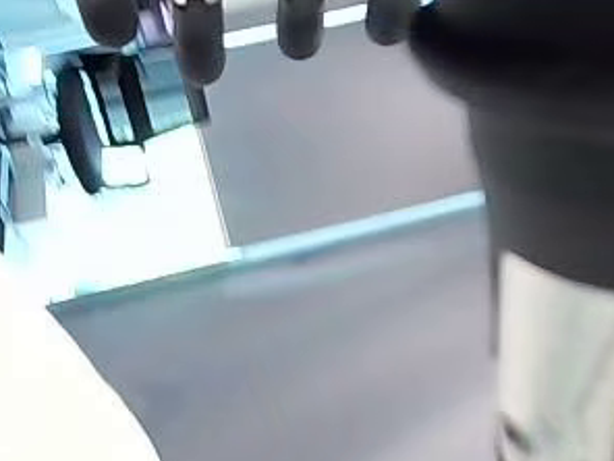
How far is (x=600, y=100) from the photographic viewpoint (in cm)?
5.9

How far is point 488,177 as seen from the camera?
0.254 feet

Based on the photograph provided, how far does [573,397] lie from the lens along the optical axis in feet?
0.277

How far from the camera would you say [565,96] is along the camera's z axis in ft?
0.198

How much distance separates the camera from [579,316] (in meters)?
0.077

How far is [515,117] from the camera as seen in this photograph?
0.215 ft

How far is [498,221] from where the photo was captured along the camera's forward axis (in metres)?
0.080

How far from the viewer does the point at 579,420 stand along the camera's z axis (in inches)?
3.37

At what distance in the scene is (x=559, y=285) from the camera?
7.6 cm
